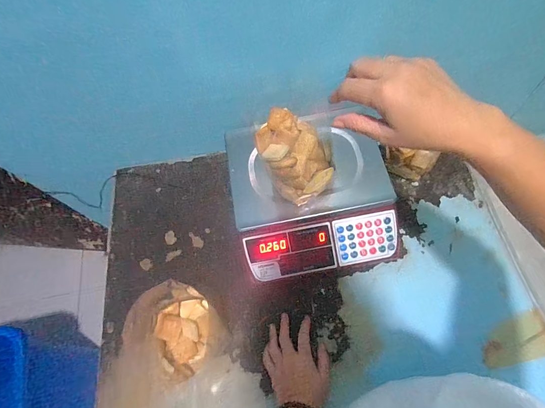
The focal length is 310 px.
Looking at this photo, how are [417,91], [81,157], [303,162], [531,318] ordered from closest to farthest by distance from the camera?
[417,91] < [303,162] < [531,318] < [81,157]

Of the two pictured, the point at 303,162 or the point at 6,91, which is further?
the point at 6,91

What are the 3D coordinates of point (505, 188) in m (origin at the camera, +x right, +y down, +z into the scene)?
(0.208, -0.014, 0.259)

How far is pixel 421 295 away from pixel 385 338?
0.106 m

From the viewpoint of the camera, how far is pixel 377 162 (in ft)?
1.882

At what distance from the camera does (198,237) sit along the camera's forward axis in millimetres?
671

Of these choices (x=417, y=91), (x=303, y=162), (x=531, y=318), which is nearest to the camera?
(x=417, y=91)

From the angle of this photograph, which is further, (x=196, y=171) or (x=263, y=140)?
(x=196, y=171)

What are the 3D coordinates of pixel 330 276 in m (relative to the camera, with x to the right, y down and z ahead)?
(0.116, 0.141, 0.597)

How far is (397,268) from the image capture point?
0.589 metres

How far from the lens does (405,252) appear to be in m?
0.601

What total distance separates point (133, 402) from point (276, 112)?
0.553 metres

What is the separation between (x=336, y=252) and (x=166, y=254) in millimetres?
355

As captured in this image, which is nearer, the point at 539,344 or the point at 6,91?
the point at 539,344

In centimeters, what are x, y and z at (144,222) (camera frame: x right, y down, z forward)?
(-27.4, 3.9, 69.4)

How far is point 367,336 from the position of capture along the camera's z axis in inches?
21.54

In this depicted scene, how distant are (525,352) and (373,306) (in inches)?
10.48

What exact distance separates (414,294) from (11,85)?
910 mm

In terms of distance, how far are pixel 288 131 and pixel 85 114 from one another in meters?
0.544

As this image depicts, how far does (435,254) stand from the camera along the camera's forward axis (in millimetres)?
590

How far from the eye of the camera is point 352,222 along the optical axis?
1.846 feet

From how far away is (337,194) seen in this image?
62.2 centimetres

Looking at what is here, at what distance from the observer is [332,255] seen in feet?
1.860
